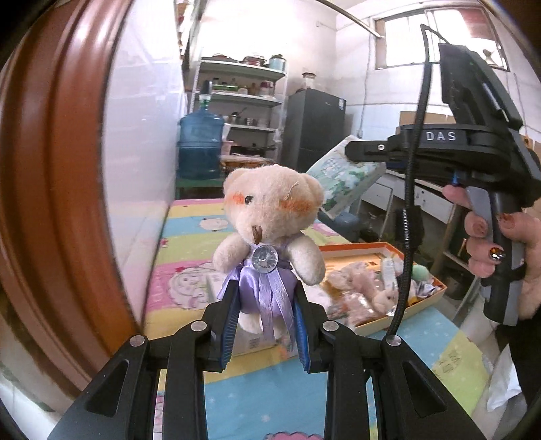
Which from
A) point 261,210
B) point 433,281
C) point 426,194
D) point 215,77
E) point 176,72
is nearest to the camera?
point 261,210

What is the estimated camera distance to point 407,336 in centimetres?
23.2

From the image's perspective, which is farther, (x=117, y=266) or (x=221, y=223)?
(x=221, y=223)

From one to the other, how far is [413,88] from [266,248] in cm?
241.5

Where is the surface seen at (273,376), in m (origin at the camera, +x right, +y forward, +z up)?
(0.007, 0.183, -0.153)

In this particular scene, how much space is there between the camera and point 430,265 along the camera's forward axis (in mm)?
1051

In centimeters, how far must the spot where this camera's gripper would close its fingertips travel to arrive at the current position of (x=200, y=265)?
26.4

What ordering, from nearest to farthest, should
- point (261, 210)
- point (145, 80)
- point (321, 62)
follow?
point (261, 210)
point (145, 80)
point (321, 62)

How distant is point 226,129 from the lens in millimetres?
1453

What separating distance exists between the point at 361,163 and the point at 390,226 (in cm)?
147.9

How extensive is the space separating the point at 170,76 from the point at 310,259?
712mm

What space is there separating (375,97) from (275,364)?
268.4cm

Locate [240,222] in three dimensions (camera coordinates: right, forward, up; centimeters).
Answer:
(-1.3, 10.6, 0.5)

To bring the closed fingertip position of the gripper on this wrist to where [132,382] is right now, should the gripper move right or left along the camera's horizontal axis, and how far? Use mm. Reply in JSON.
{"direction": "left", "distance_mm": 42}

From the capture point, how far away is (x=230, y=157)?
3.973 ft

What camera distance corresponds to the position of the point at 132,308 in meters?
0.242

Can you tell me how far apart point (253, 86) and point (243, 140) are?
2.536 feet

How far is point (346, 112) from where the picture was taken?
2307mm

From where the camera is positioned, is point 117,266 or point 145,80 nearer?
point 117,266

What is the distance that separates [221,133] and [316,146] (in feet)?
4.801

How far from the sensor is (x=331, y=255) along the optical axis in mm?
448

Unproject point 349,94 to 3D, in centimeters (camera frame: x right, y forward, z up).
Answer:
(110.1, 219.6, 183.5)

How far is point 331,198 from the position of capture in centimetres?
20.2

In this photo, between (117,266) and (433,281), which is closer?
(117,266)

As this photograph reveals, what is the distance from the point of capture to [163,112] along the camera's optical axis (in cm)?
48.7

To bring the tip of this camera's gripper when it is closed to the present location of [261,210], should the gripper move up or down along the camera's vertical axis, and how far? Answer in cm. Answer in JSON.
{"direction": "up", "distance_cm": 4.5}

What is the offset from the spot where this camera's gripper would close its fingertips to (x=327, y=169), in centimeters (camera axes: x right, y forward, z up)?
(6.3, 7.4, 10.0)
